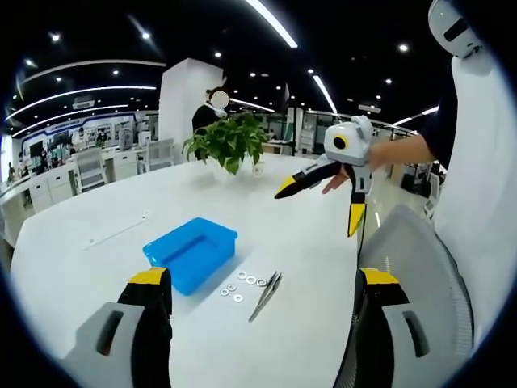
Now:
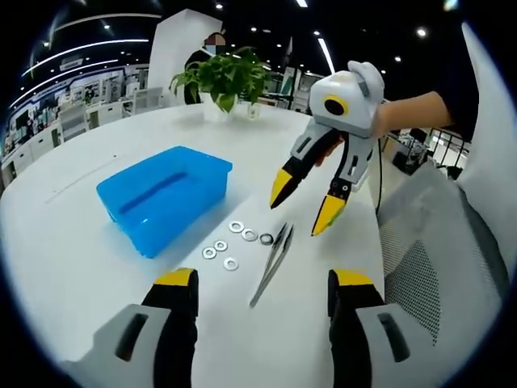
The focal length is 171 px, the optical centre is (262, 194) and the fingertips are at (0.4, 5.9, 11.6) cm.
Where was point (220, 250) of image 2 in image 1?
[232, 290]
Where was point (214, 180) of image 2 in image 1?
[225, 245]
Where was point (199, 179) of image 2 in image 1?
[214, 243]
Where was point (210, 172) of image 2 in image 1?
[222, 239]
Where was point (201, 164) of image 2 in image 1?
[216, 232]
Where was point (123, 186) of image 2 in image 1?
[162, 247]
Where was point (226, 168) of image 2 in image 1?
[234, 236]
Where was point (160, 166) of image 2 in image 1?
[186, 233]
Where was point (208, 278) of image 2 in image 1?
[223, 307]
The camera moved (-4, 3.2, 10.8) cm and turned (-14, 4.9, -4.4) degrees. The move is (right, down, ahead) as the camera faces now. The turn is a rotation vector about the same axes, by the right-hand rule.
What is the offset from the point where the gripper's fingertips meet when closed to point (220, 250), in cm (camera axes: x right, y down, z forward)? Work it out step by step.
In image 1: (232, 290)
Lens distortion: too large to triangulate
Depth: about 17.8 cm
Right of the camera: about -4.6 cm
Down from the camera: about 6.1 cm
Offset = (right, down, depth) - fingertips = (-4.6, 6.1, 17.8) - (0.4, 5.9, 11.6) = (-5.0, 0.2, 6.2) cm
If I closed now, would that point be between the fingertips? no
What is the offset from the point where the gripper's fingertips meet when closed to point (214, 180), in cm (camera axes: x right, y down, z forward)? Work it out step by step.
In image 1: (225, 245)
Lens distortion: too large to triangulate
Depth: about 21.2 cm
Right of the camera: about -6.1 cm
Down from the camera: about -1.8 cm
Offset = (right, down, depth) - fingertips = (-6.1, -1.8, 21.2) - (0.4, 5.9, 11.6) = (-6.5, -7.7, 9.6) cm
If I closed now, would that point be between the fingertips? no
